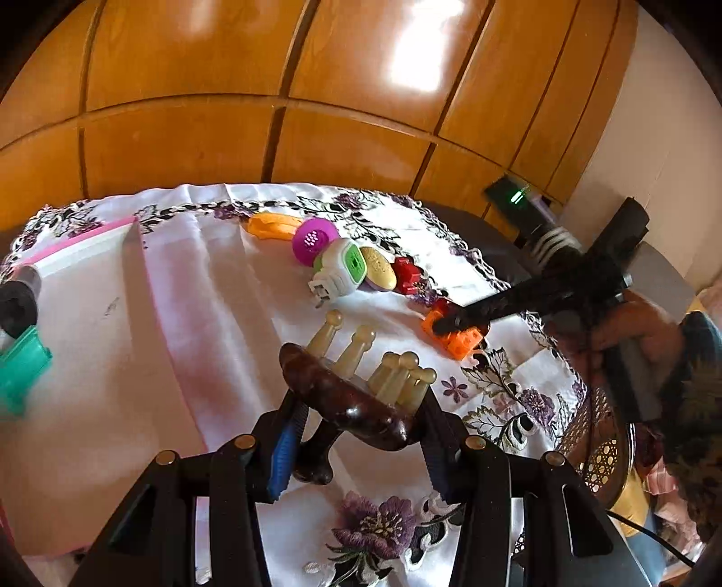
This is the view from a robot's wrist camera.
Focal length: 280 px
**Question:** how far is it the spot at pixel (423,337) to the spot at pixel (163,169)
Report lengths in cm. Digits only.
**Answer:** 51.9

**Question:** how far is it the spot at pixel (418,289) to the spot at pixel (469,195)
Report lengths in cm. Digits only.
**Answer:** 63.5

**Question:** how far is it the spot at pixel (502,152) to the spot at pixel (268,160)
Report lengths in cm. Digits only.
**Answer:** 72.9

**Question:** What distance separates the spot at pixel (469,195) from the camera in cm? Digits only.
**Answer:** 79.1

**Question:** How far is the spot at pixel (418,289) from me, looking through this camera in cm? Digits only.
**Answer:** 34.8

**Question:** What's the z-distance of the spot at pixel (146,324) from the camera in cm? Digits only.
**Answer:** 18.2

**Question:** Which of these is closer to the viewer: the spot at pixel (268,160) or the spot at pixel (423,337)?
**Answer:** spot at pixel (423,337)

